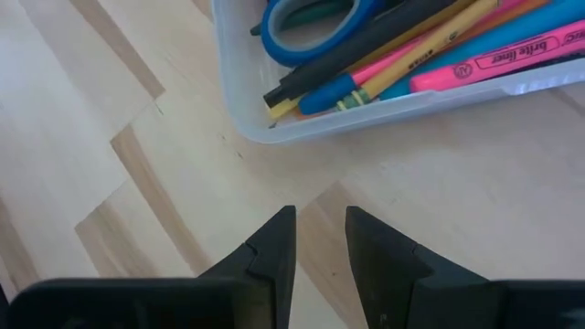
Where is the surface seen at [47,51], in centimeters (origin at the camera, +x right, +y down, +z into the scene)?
(-15.8, -7.4, 18.9)

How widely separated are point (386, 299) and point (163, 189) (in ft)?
0.408

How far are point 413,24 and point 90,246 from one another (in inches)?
7.50

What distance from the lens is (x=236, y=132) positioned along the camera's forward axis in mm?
151

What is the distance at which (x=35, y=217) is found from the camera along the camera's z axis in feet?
0.554

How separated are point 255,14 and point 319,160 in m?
0.089

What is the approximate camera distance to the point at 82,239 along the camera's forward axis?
6.28 inches

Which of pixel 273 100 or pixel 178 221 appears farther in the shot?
pixel 178 221

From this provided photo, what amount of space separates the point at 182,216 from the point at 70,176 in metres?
0.076

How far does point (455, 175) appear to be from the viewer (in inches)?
4.97

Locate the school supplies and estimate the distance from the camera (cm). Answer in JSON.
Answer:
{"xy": [430, 41], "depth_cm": 11.7}

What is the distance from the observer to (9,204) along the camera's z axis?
0.572ft

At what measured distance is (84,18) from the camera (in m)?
0.187

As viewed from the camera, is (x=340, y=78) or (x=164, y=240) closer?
(x=340, y=78)

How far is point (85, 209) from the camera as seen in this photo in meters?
0.162

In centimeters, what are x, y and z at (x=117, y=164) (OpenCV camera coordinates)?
(-9.7, -0.1, 16.3)

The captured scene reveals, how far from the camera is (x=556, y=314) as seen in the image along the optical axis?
3.6 cm
